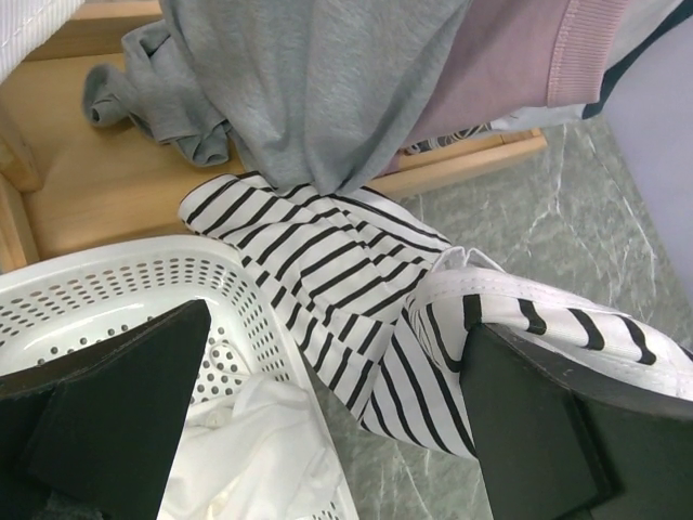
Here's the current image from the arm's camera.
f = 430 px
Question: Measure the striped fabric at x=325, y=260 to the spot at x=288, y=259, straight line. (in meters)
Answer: 0.031 meters.

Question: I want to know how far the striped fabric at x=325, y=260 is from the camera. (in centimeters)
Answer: 35.9 centimeters.

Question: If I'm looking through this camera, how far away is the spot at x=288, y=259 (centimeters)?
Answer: 35.6 centimeters.

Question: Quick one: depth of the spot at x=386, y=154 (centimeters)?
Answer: 32.0 centimeters.

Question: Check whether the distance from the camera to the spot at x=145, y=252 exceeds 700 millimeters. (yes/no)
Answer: No.

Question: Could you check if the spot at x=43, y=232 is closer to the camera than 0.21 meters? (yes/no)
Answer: No.

